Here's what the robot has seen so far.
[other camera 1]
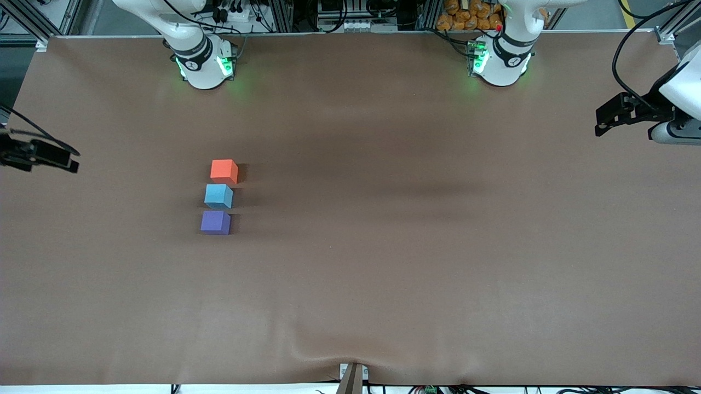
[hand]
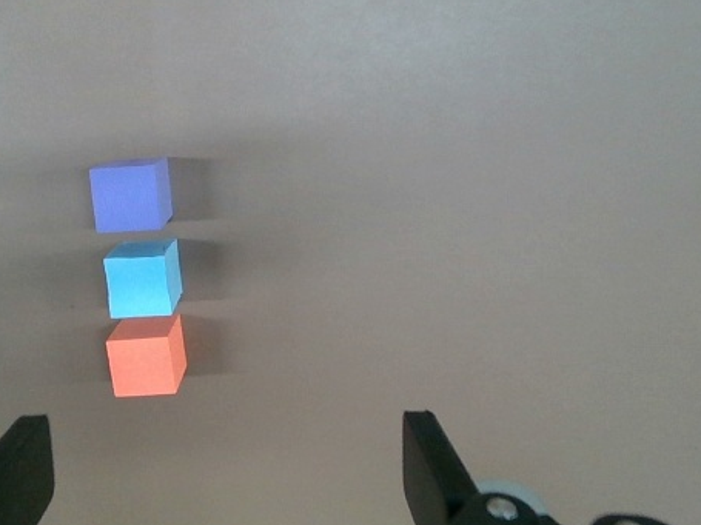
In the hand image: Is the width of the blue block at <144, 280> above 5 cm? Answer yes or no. yes
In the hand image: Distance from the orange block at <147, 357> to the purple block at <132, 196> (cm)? 16.0
